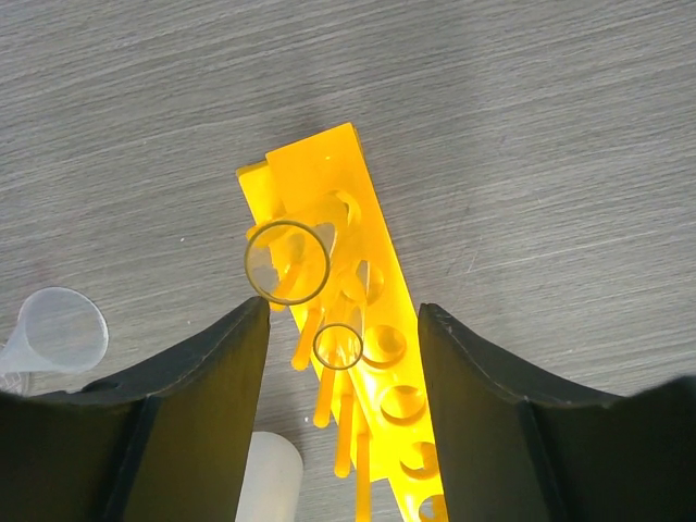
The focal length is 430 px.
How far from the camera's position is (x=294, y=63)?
0.832 ft

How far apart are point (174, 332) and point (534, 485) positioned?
10.86 inches

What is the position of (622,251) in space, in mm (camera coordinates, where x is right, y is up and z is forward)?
(177, 6, 274)

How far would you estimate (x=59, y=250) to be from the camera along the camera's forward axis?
0.282m

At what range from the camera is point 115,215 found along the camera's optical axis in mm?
276

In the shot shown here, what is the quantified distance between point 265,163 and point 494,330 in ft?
0.606

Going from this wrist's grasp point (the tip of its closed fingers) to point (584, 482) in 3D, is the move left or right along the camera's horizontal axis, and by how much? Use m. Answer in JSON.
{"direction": "right", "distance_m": 0.031}

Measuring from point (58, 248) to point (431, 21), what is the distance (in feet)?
0.913

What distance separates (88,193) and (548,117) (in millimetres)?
294

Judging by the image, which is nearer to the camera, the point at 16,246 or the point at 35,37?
the point at 35,37

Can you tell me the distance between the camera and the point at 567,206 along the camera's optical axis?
10.58 inches

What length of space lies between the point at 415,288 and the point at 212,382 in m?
0.206

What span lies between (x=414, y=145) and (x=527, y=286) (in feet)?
0.391

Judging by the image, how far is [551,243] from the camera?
27.4 centimetres

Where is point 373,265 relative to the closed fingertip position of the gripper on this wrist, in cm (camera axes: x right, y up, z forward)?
(1.3, 1.6, 3.8)

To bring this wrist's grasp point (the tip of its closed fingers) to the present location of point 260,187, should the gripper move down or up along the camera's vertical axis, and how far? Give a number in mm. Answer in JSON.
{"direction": "up", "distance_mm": 61}

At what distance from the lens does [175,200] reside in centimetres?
27.3

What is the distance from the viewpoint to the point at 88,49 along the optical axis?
0.254 metres

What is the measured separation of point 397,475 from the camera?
21.0 cm

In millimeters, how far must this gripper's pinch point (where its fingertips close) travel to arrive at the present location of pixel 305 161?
68

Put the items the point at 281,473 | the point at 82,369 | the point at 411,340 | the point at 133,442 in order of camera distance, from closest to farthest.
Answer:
1. the point at 133,442
2. the point at 411,340
3. the point at 281,473
4. the point at 82,369

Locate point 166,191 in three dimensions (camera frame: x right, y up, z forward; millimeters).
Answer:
(-117, 44, 272)

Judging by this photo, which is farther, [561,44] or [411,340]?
[561,44]

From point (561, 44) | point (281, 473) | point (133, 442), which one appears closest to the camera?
point (133, 442)

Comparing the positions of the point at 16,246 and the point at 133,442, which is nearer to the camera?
the point at 133,442

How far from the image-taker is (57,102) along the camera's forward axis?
261 millimetres

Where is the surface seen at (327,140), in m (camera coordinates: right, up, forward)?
(-0.009, 0.050, 0.177)
